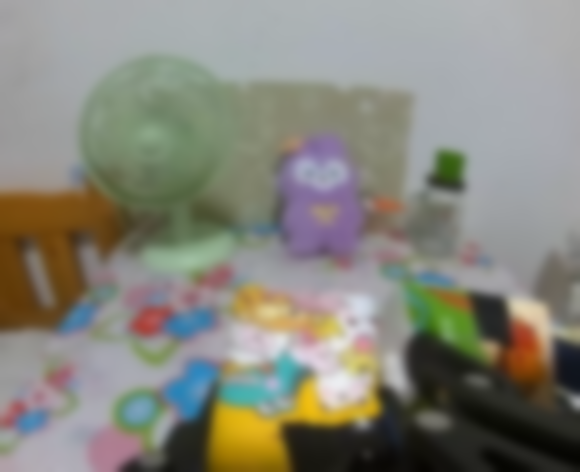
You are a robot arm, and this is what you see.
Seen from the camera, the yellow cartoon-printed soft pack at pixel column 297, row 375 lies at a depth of 0.10 metres.
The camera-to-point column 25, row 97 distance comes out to 0.58 metres.
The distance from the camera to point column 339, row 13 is 0.58 metres.
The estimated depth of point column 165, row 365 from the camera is 0.36 metres.
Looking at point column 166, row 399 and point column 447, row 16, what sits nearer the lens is point column 166, row 399.
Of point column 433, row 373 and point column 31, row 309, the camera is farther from point column 31, row 309.
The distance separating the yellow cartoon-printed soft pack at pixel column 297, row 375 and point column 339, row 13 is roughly 0.67 metres.
